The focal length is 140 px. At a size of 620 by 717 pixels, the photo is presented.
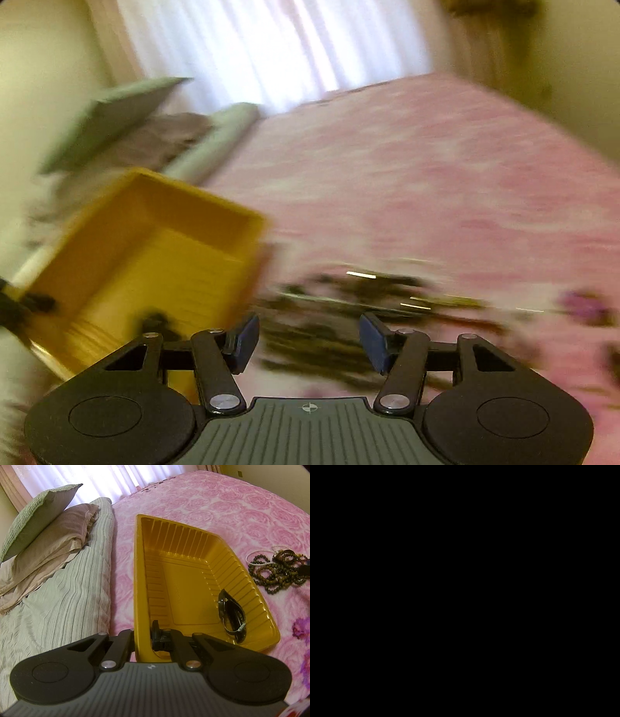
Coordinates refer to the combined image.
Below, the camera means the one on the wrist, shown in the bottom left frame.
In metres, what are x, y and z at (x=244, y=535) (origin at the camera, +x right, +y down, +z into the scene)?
(0.257, -0.147, 0.325)

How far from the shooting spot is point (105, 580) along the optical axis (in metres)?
0.356

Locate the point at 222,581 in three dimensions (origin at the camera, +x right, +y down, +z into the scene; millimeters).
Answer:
(139, -13, 262)

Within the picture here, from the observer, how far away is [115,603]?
0.357 metres

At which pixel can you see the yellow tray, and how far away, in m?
(139,581), 0.144 m

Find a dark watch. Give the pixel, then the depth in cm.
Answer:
[231,615], 20.0 cm

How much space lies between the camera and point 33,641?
0.724ft

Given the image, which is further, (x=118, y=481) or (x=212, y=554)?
(x=118, y=481)

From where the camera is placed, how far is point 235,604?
194 millimetres

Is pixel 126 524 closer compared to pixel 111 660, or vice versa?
pixel 111 660

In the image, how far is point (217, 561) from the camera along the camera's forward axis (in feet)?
0.935

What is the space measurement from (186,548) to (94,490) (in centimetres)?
170.5

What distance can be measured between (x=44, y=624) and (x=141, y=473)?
1.791m

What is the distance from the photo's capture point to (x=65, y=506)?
0.489m

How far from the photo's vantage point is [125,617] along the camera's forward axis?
31.8 centimetres

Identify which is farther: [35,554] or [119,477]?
[119,477]

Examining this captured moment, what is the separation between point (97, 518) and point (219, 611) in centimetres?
71.2

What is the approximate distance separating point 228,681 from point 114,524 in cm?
82.4

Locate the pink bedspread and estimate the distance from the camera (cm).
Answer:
(223, 504), 46.7 cm

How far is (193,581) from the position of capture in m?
0.261
